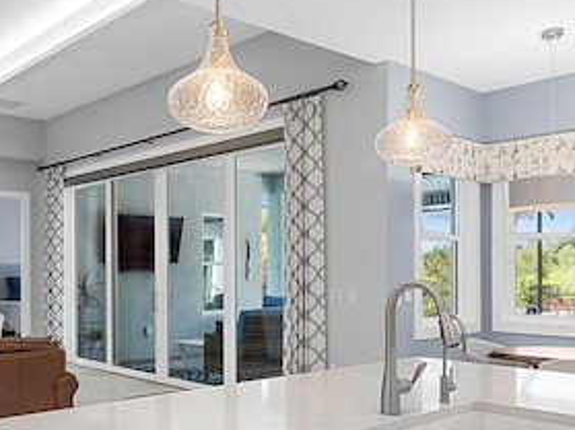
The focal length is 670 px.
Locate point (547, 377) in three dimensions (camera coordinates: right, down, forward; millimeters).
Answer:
(915, 591, 2462)

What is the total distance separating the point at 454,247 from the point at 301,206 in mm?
1447

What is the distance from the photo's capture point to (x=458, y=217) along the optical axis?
5749 mm

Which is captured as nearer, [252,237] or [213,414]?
[213,414]

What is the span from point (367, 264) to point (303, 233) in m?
0.60

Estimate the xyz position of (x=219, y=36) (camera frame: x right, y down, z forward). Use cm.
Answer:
(-21, -52, 201)

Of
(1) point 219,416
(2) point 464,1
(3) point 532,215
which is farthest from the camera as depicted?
(3) point 532,215

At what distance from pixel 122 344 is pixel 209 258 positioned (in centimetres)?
171

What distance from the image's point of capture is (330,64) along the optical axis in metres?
5.15

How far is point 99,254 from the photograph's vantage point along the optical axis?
7.39m

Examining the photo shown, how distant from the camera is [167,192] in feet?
21.5

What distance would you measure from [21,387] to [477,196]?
13.1 ft

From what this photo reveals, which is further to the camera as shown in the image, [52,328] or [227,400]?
[52,328]

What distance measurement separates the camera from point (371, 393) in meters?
2.09

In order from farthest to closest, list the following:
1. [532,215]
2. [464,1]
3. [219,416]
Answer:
[532,215], [464,1], [219,416]

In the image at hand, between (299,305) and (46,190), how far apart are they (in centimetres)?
422

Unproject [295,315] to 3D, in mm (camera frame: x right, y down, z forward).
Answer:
(51, 791, 5142)

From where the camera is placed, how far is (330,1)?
3.84 metres

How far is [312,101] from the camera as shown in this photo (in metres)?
5.14

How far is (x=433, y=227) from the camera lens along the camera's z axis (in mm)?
5539

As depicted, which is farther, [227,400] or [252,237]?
[252,237]

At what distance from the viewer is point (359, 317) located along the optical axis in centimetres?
482

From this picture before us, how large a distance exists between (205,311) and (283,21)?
2.97 meters
